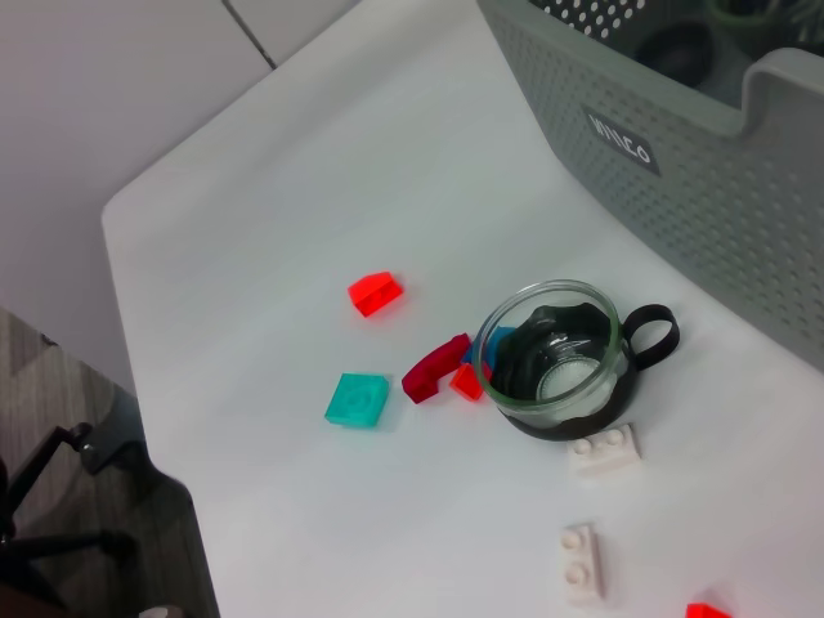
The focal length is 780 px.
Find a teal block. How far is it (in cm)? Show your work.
Position in the image: (355, 406)
Endpoints: (348, 426), (367, 375)
Apparent size = √((367 − 348)² + (426 − 375)²) = 54 px
True size ≈ 3.4 cm
Depth = focal length × true size / apparent size = 780 × 3.4 / 54 = 49.1 cm
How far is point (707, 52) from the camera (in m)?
0.474
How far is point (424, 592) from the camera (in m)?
0.394
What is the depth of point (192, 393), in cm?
58.0
